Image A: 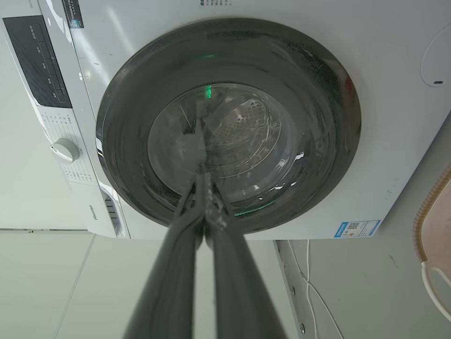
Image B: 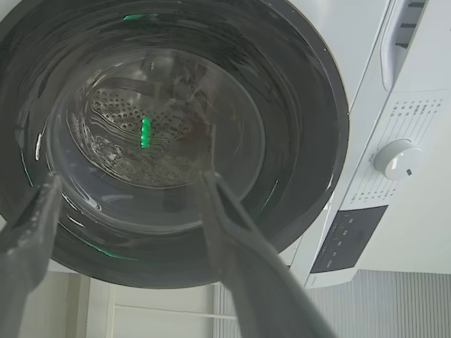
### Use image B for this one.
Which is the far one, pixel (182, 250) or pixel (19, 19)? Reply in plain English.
Pixel (182, 250) sits farther back.

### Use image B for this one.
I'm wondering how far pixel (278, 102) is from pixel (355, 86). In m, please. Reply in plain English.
I'd say 0.101 m.

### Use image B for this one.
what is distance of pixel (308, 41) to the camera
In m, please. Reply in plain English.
Depth: 0.410 m.

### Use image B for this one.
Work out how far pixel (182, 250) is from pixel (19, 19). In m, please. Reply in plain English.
It's about 0.410 m.

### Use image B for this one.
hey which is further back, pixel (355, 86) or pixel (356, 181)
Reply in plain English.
I'd go with pixel (356, 181).

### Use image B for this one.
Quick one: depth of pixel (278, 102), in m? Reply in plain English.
Around 0.456 m.

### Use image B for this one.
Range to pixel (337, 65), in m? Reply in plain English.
Around 0.438 m.

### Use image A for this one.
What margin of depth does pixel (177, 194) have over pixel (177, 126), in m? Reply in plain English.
0.084 m behind.

